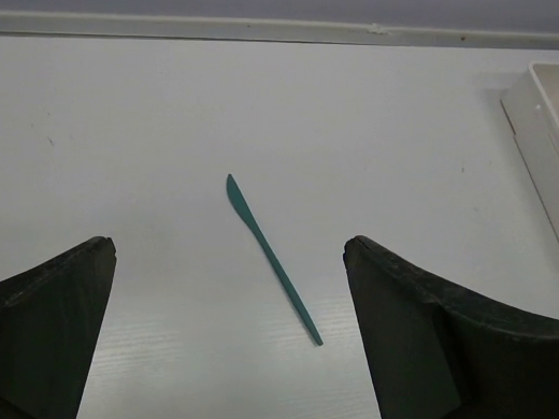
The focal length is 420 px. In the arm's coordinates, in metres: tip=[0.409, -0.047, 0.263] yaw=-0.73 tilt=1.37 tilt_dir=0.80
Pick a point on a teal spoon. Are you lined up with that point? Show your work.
Teal spoon: pixel (234, 192)
Spot straight below the gripper: (190, 344)
Offset right in the picture ≈ 0.038 m
Offset up in the picture ≈ 0.147 m
Picture right, in the arm's axes = (cos(yaw), sin(yaw)) = (cos(-0.73), sin(-0.73)) = (0.745, -0.667)
Picture up, in the arm's axes = (-sin(yaw), cos(yaw)) = (0.667, 0.745)
Move = offset right × picture right + offset up × picture up = 0.038 × (0.745, -0.667) + 0.147 × (0.667, 0.745) = (0.126, 0.084) m
Goal = tip + move = (0.409, -0.047) + (0.126, 0.084) = (0.535, 0.037) m
Length of the move = √(0.126² + 0.084²) = 0.151 m
Lined up (within 0.02 m)? 0.151 ≥ 0.02, so no
